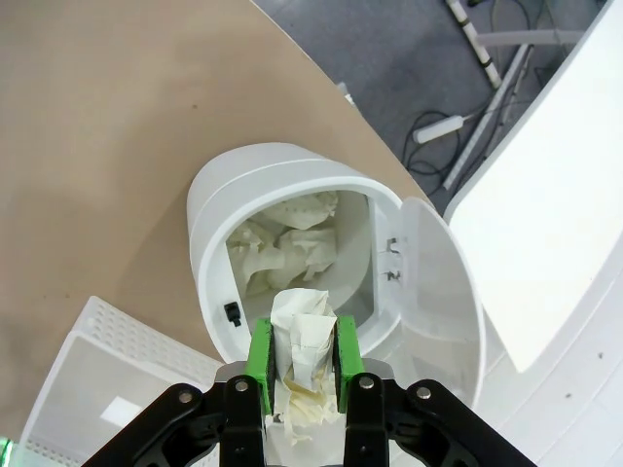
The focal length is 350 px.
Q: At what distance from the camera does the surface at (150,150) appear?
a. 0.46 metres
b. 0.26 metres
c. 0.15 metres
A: b
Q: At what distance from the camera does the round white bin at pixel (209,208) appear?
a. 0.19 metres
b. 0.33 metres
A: a
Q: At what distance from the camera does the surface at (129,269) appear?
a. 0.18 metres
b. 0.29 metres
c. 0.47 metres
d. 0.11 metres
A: b
